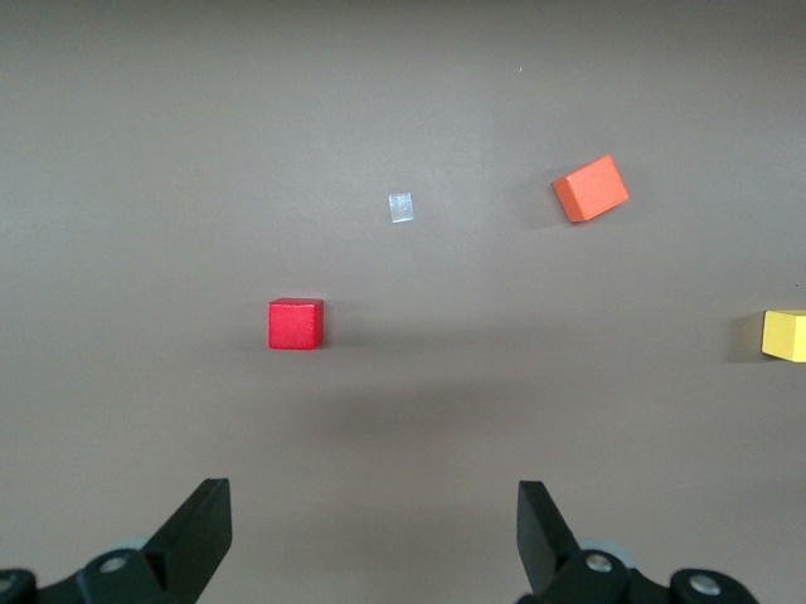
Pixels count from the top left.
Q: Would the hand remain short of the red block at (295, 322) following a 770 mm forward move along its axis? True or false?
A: false
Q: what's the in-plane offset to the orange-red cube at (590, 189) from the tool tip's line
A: 190 mm right and 150 mm up
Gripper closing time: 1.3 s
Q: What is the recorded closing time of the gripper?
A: The recorded closing time of the gripper is 1.3 s.
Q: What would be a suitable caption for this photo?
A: Black gripper fingers face a plain grey surface with a few scattered coloured blocks.
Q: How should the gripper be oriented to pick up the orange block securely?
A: The gripper should be rotated so that its jaws align with two opposite faces of the tilted block.
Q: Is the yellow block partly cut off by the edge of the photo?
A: Yes, it is.
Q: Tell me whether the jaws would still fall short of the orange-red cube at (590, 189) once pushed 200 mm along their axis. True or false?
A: true
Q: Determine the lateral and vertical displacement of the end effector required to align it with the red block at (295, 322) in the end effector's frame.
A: 103 mm left and 18 mm up
